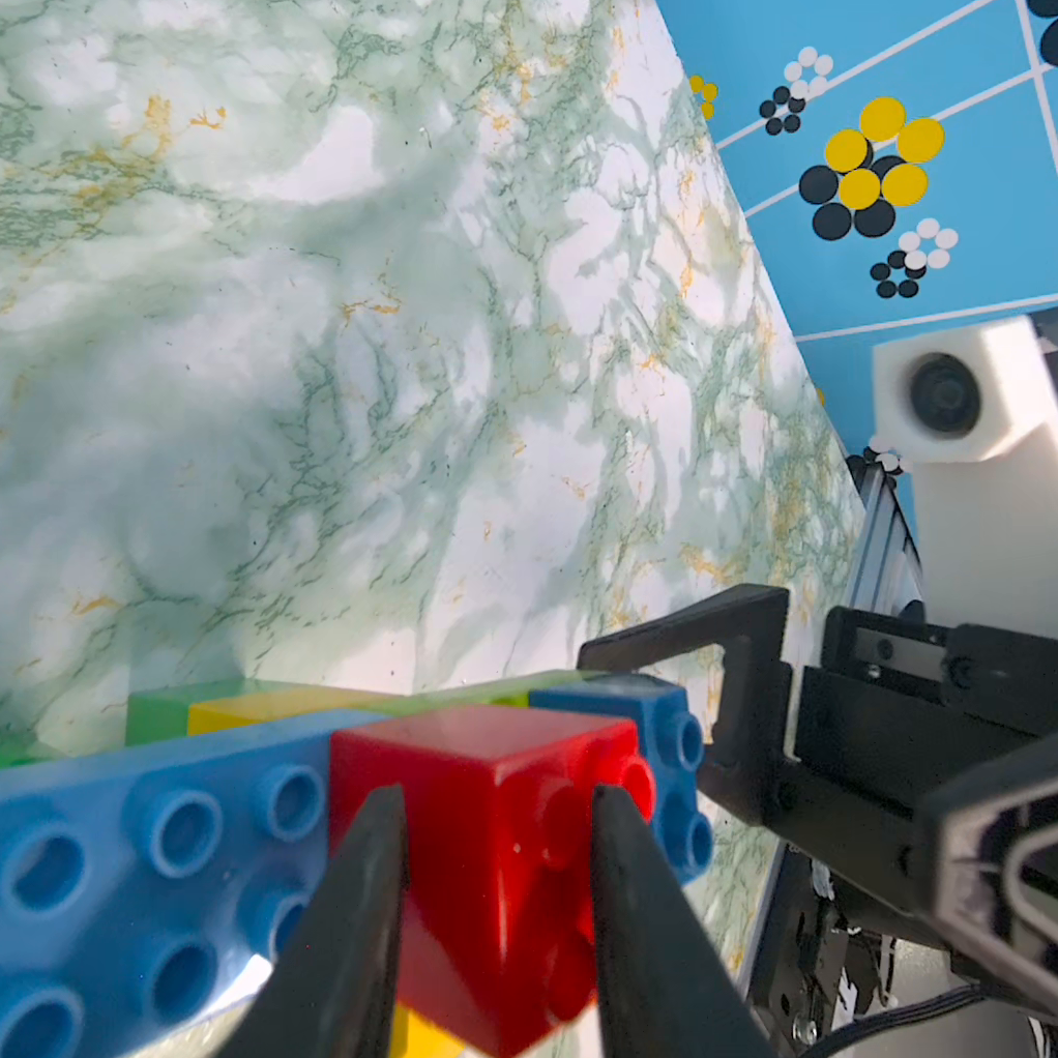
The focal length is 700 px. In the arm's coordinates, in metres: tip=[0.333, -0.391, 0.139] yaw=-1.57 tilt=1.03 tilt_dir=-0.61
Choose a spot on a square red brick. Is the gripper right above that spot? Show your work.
Square red brick: pixel (489, 820)
Spot straight below the gripper: (481, 827)
Offset right in the image ≈ -0.007 m
Offset up in the image ≈ 0.003 m
Image right, in the arm's axes = (cos(yaw), sin(yaw)) = (cos(-1.57), sin(-1.57)) = (0.001, -1.000)
Image up, in the arm's axes = (-sin(yaw), cos(yaw)) = (1.000, 0.001)
Move = offset right × image right + offset up × image up = -0.007 × (0.001, -1.000) + 0.003 × (1.000, 0.001) = (0.003, 0.007) m
Target = tip + move = (0.333, -0.391) + (0.003, 0.007) = (0.336, -0.384) m
Distance to move = √(0.003² + 0.007²) = 0.008 m
Lined up (within 0.02 m)? 0.008 < 0.02, so yes
